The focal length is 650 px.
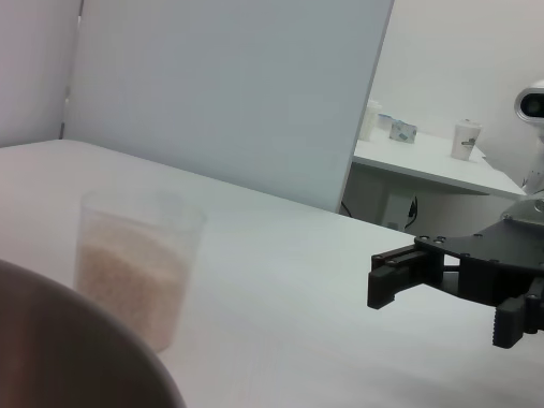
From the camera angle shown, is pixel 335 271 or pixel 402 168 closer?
pixel 335 271

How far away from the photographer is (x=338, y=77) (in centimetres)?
78.2

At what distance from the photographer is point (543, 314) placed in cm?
30.0

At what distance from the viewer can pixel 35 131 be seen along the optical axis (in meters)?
0.834

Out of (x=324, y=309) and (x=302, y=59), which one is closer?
(x=324, y=309)

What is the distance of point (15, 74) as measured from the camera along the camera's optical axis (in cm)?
75.8

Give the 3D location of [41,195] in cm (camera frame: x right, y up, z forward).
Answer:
(-21.4, 0.8, 61.5)

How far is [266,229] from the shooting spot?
67.1cm

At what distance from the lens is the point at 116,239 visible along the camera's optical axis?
0.342 meters

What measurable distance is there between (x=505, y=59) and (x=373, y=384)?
2.246 metres

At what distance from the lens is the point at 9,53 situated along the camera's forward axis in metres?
0.735

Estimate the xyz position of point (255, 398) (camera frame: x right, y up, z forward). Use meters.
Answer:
(-0.009, -0.106, 0.359)

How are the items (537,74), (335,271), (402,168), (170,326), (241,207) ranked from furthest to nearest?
(537,74)
(402,168)
(241,207)
(335,271)
(170,326)

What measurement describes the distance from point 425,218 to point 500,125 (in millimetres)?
876

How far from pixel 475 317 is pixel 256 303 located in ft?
0.661

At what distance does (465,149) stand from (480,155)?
0.199m

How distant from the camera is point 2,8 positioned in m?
0.702

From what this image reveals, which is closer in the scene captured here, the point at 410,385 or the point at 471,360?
the point at 410,385

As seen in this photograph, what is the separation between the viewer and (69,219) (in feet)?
1.866

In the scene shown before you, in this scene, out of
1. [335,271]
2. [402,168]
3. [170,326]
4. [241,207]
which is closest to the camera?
[170,326]

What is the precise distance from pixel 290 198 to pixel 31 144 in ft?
1.059

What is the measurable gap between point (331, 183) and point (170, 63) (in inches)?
10.10

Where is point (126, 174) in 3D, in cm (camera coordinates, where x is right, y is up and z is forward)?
(-17.0, 3.4, 76.4)
